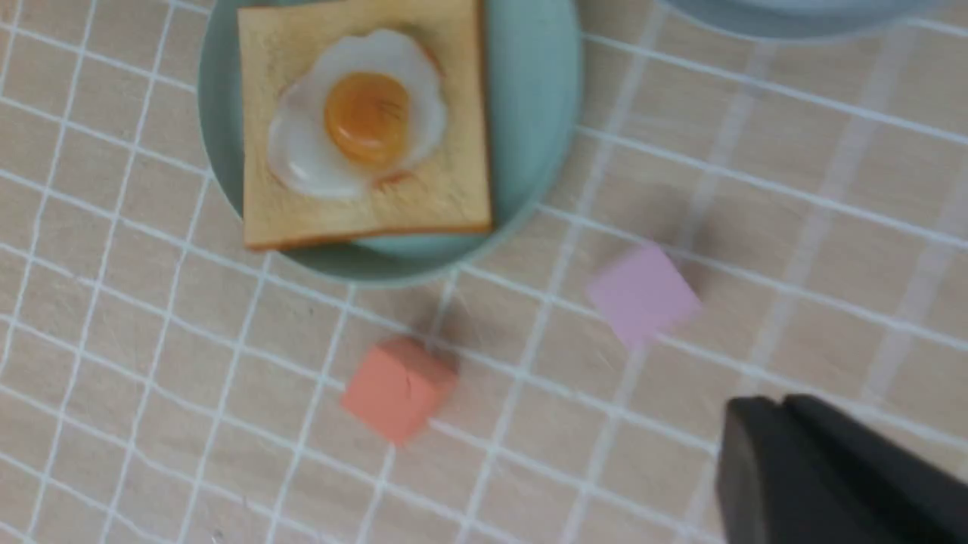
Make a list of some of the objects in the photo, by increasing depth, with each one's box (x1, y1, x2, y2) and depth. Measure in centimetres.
1. purple cube: [587, 243, 700, 351]; 27.8 cm
2. fried egg: [268, 29, 447, 199]; 29.9 cm
3. toast slice: [238, 0, 492, 250]; 30.5 cm
4. orange cube: [341, 337, 457, 445]; 30.5 cm
5. teal plate: [197, 0, 583, 287]; 31.1 cm

